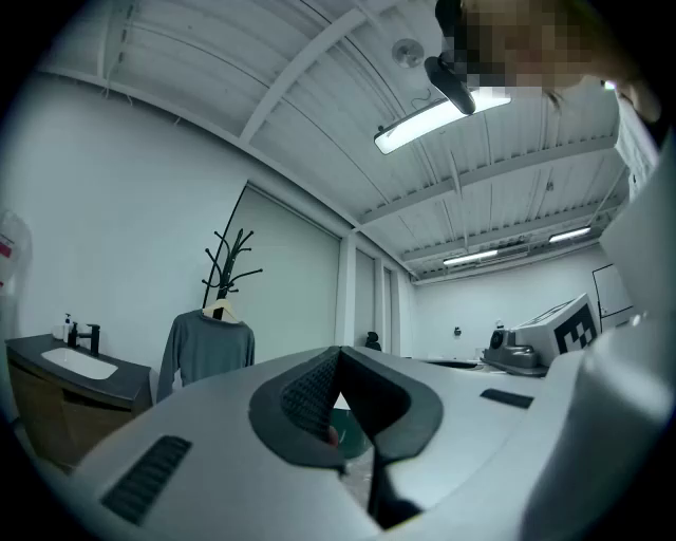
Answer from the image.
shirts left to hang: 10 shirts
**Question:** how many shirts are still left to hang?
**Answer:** there are 10 shirts left to hang.

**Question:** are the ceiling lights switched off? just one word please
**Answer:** no

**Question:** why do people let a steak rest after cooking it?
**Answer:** resting lets the juices settle back into the meat so fewer run out when you cut it.

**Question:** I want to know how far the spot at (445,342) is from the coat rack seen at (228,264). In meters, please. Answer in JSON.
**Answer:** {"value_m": 4.87}

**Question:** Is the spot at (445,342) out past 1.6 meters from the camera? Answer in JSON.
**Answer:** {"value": true}

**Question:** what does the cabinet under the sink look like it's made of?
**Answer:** brown wood or wood laminate

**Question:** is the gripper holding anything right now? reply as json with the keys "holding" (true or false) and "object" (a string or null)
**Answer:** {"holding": false, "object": null}

